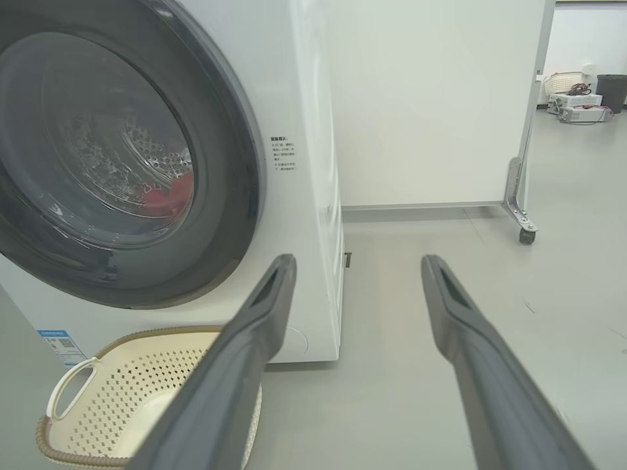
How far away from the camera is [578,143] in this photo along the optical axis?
164.6cm

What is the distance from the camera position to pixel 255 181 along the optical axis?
39.8 centimetres

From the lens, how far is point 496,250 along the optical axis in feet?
2.984

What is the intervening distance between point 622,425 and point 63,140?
0.991m

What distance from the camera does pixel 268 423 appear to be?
55.5 centimetres

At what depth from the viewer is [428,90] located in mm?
870

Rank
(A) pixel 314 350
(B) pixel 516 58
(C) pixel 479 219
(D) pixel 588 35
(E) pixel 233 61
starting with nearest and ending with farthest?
1. (E) pixel 233 61
2. (A) pixel 314 350
3. (B) pixel 516 58
4. (C) pixel 479 219
5. (D) pixel 588 35

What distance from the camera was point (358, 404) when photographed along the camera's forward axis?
0.561 meters

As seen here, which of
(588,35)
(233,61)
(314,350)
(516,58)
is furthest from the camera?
(588,35)

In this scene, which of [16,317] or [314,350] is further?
[16,317]

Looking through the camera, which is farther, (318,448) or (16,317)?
(16,317)

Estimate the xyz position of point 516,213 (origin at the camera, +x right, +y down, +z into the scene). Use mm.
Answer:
(651, -68, 971)

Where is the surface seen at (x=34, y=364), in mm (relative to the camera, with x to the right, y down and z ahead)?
(-618, 289, 750)

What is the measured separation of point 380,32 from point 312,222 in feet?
2.111

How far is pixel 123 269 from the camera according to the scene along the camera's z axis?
0.499 metres

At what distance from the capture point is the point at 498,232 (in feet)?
3.264

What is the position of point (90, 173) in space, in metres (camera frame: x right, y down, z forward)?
(-0.359, -0.099, 0.547)

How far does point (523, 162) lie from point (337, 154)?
23.00 inches

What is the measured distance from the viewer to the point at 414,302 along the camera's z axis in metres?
0.766

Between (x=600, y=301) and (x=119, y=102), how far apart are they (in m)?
1.031

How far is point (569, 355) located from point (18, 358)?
120.0 centimetres

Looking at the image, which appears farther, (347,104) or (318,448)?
(347,104)

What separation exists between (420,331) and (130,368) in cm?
56.3
